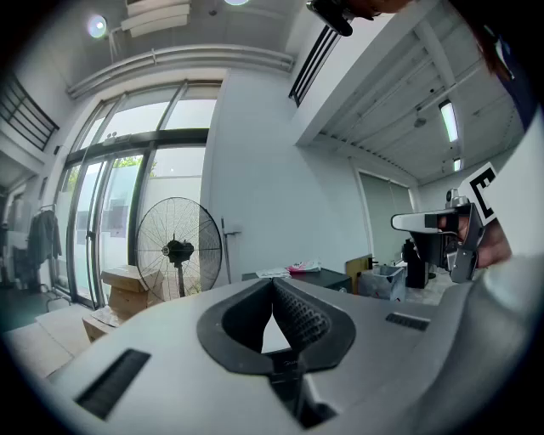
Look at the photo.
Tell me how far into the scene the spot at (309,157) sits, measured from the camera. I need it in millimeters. 1839mm
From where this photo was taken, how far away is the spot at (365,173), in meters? 2.33m
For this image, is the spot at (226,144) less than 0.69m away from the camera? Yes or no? no
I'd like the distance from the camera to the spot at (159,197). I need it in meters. 1.39m
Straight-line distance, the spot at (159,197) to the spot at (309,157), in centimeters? 224cm
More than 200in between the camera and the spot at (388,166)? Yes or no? no
